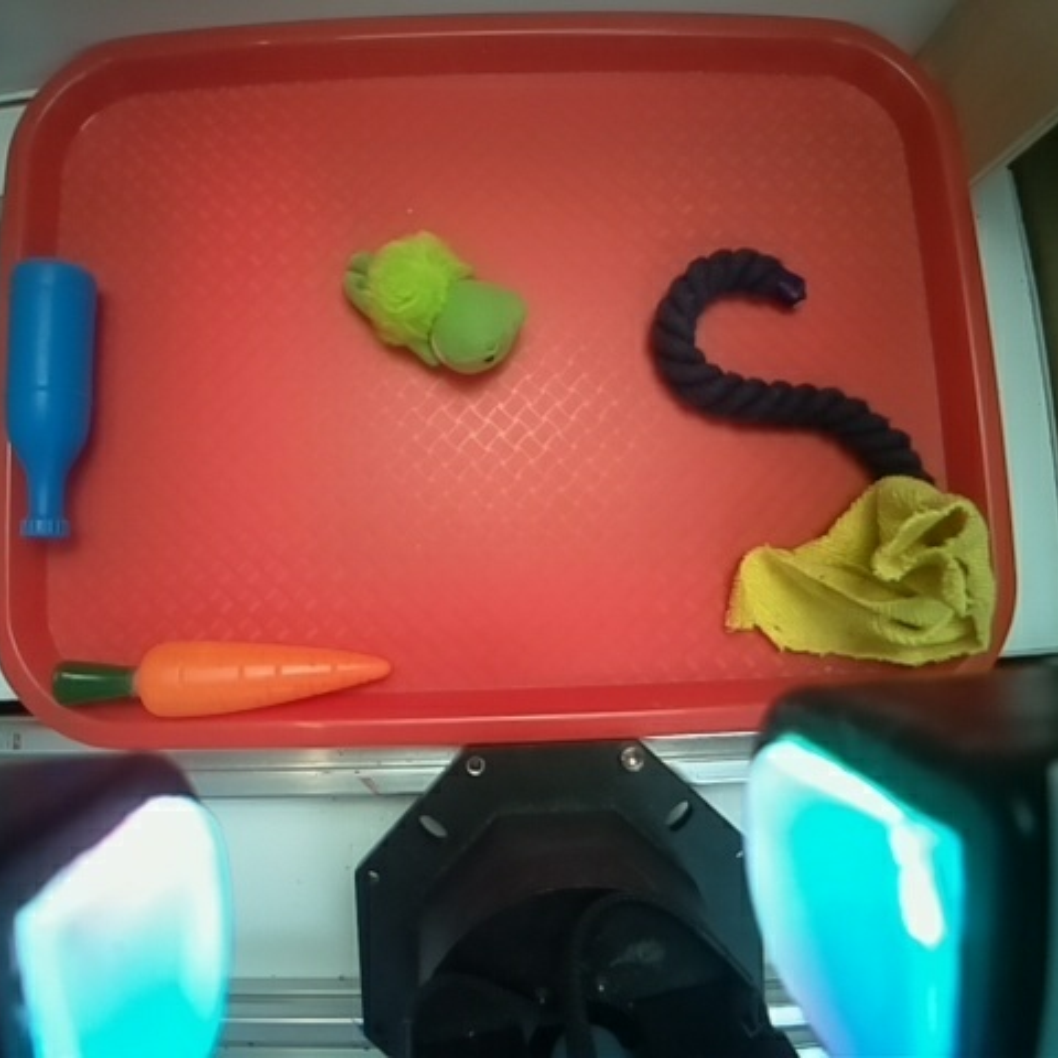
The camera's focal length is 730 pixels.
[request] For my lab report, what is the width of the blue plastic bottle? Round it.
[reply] Approx. 0.03 metres.
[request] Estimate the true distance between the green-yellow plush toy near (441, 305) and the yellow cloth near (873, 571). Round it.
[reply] Approx. 0.20 metres.
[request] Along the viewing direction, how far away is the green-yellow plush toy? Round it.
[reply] Approx. 0.29 metres.
